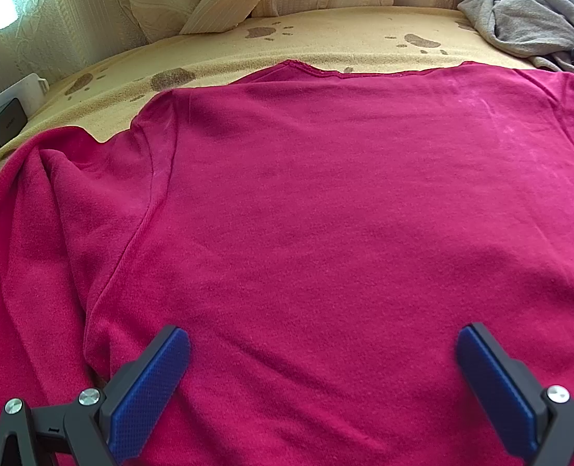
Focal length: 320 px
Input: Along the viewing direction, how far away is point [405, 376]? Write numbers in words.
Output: ten centimetres
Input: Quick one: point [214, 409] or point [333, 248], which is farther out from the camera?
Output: point [333, 248]
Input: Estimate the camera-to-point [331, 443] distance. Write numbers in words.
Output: nine centimetres
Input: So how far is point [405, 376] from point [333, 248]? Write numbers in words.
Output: six centimetres
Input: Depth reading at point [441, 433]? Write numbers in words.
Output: eight centimetres
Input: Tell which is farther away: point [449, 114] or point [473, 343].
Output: point [449, 114]
